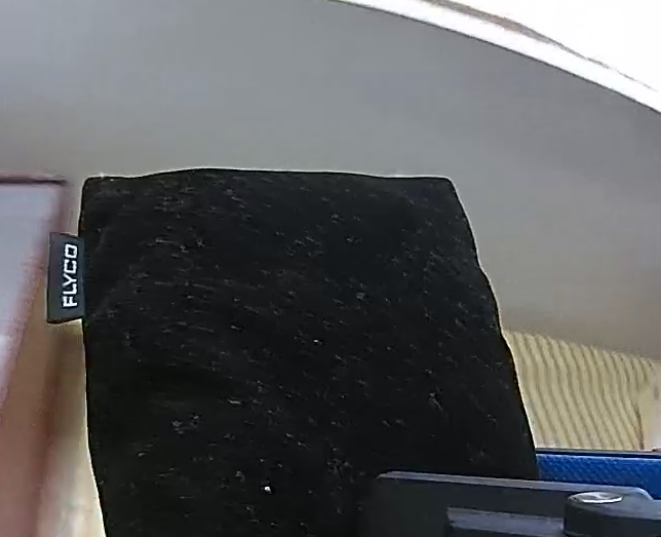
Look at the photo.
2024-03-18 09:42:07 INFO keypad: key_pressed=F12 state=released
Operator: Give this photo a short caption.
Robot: Black Flyco pouch near a gripper
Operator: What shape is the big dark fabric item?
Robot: It is roughly rectangular, with slightly slanted sides.
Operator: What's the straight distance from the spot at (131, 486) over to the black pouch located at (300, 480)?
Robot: 0.030m
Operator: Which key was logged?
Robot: F12
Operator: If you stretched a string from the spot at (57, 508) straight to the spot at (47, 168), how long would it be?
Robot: 0.184m
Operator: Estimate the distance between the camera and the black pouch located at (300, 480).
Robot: 0.107m
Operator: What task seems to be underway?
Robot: The gripper seems to be approaching or handling a black fabric pouch.
